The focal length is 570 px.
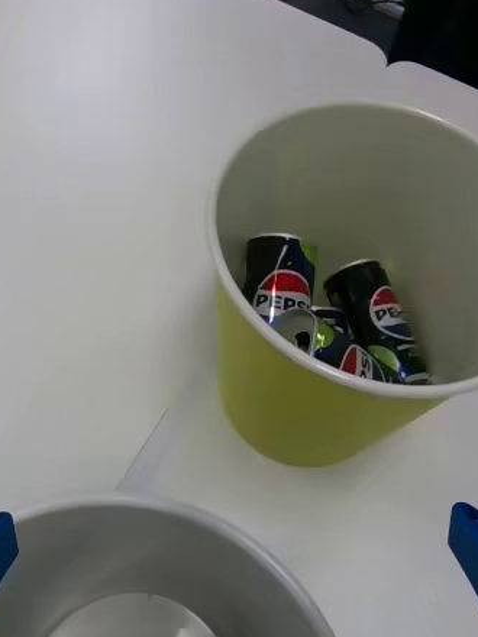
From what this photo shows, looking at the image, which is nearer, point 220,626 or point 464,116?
point 220,626

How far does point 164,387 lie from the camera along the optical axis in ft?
1.641

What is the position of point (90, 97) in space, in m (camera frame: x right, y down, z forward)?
(-0.166, -0.246, 0.656)

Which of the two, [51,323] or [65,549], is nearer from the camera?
[65,549]

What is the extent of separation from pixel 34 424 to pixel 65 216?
0.712 ft

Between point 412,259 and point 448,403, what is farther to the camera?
point 448,403

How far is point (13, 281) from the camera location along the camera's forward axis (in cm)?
53.2

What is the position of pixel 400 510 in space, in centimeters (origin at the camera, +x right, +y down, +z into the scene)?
(13.8, 16.4, 47.4)

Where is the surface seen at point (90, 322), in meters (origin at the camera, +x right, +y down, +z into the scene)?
(-0.136, 0.004, 0.522)

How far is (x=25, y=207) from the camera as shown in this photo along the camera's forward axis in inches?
22.56

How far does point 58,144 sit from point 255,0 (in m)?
0.355

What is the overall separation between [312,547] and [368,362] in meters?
0.164

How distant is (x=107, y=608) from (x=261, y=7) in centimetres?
73.4

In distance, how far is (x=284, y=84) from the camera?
710 mm

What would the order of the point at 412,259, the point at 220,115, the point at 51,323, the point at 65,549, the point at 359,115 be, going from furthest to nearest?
1. the point at 220,115
2. the point at 51,323
3. the point at 412,259
4. the point at 359,115
5. the point at 65,549

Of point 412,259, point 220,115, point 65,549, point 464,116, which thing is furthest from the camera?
point 464,116

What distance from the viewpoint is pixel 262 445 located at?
45.3 cm

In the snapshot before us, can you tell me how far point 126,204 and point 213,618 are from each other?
399mm

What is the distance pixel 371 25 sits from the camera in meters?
2.118

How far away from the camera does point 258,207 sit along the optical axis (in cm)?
39.9

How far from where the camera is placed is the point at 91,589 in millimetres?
376

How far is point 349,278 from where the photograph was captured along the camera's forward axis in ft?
1.455

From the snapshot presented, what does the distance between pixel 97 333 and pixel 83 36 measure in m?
0.399
